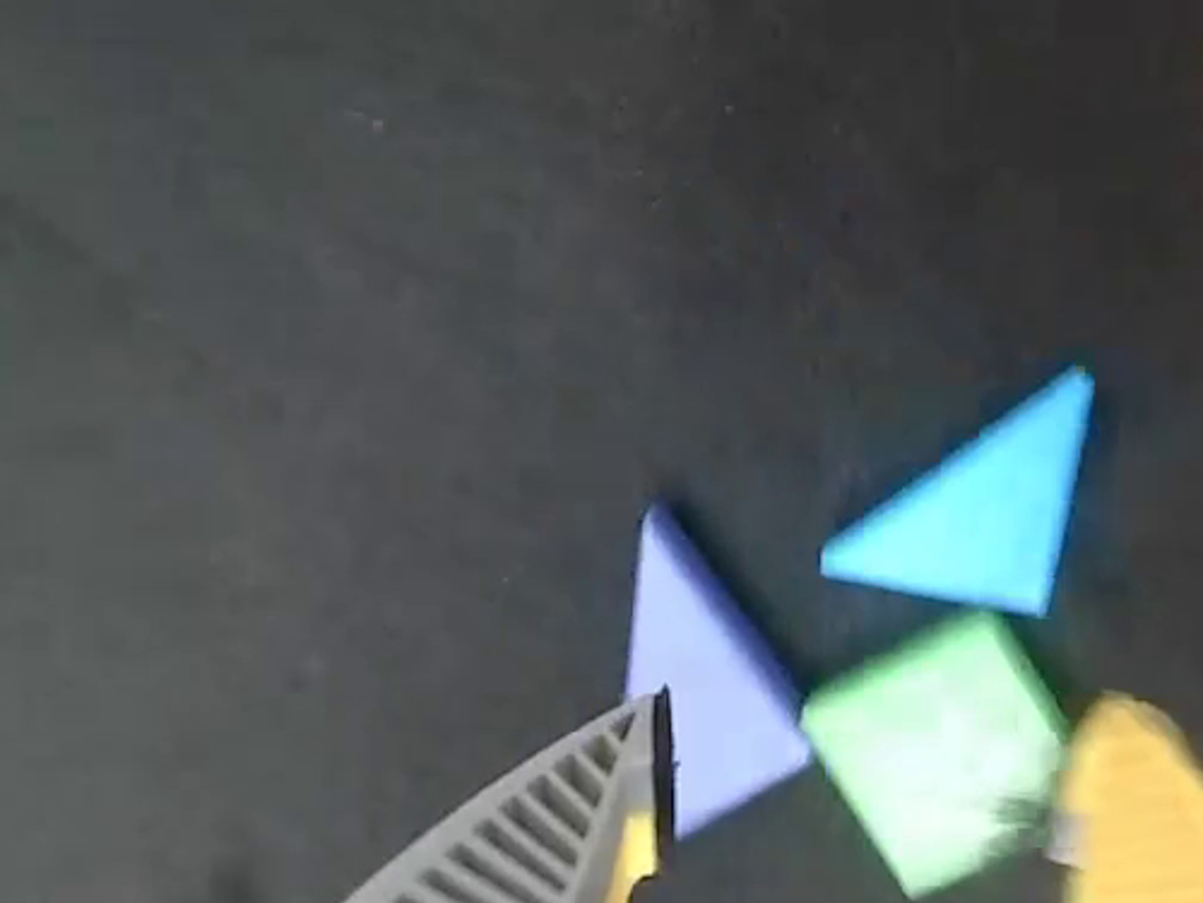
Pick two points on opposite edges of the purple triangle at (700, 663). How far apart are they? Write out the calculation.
Physical size: about 5.1 cm
Opposite edges: (644, 510), (750, 797)
Size in pixels = sqrt((750 - 644)^2 + (797 - 510)^2) = 306 px
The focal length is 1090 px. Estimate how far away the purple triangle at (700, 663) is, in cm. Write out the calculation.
Depth = focal length * physical size / size in pixels = 1090 * 5.1 / 306 = 18.2 cm
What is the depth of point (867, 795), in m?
0.169
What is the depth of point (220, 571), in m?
0.211
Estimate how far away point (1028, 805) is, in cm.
16.2
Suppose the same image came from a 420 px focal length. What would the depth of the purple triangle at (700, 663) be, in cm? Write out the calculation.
Depth = focal length * physical size / size in pixels = 420 * 5.1 / 306 = 7.0 cm
